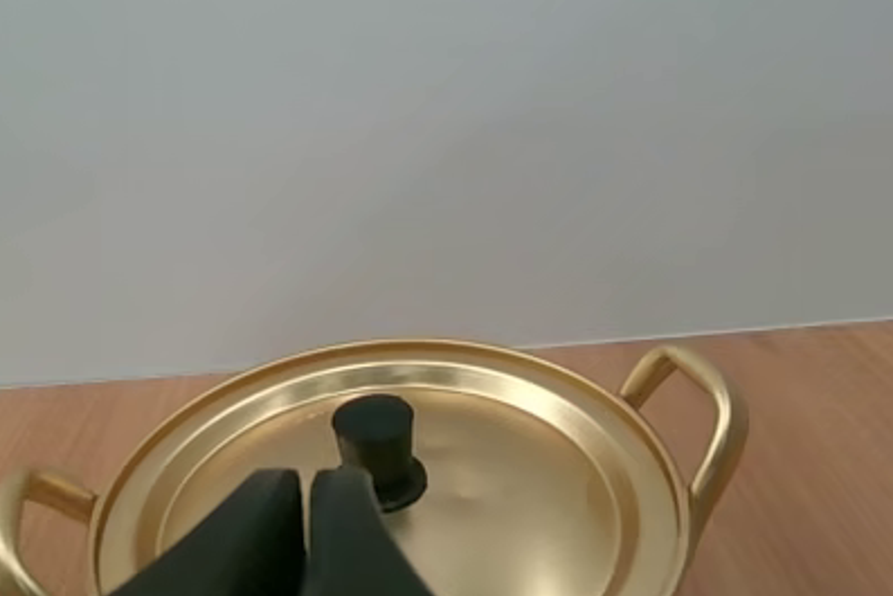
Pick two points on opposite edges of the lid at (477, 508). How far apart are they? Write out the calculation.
Physical span ~ 16.6 cm
Opposite edges: (152, 436), (687, 555)
Span in pixels = sqrt((687 - 152)**2 + (555 - 436)**2) = 548 px
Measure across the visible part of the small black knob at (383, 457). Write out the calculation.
Physical span ~ 3.3 cm
Opposite edges: (366, 397), (398, 510)
Span in pixels = sqrt((398 - 366)**2 + (510 - 397)**2) = 117 px
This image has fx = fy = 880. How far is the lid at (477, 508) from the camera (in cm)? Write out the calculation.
Distance = focal length * physical span / span in pixels = 880 * 16.6 / 548 = 26.7 cm
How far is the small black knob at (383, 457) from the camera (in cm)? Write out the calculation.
Distance = focal length * physical span / span in pixels = 880 * 3.3 / 117 = 24.8 cm
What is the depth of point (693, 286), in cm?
44.3
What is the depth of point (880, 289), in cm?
44.8
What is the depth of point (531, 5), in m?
0.374
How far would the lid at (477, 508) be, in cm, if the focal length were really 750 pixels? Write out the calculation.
Distance = focal length * physical span / span in pixels = 750 * 16.6 / 548 = 22.7 cm
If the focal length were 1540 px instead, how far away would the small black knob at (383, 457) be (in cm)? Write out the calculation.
Distance = focal length * physical span / span in pixels = 1540 * 3.3 / 117 = 43.4 cm
